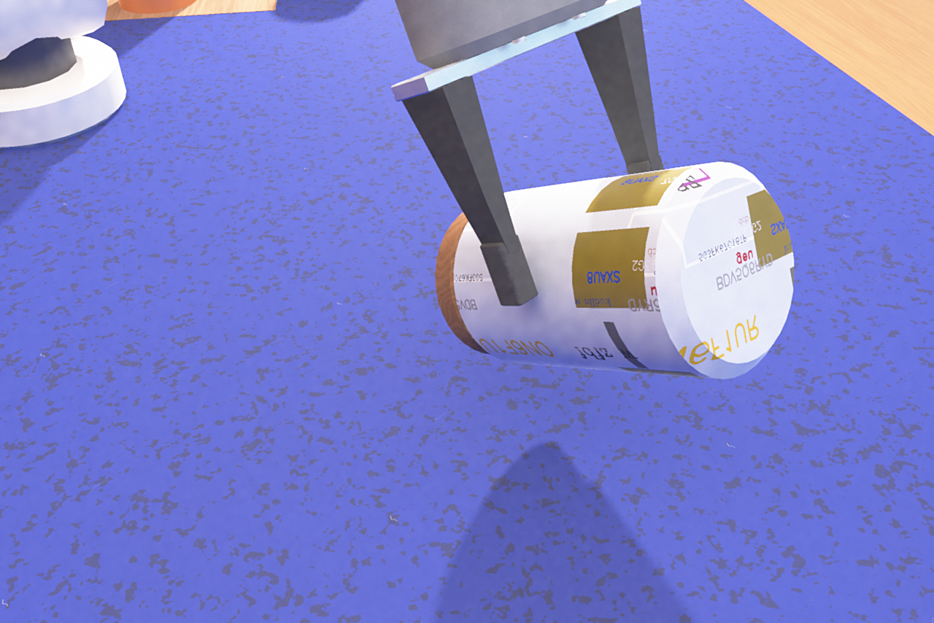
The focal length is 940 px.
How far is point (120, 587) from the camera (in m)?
0.382
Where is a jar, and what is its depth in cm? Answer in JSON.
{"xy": [632, 275], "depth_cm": 32.7}
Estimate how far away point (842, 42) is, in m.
2.408
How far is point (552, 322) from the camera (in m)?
0.366
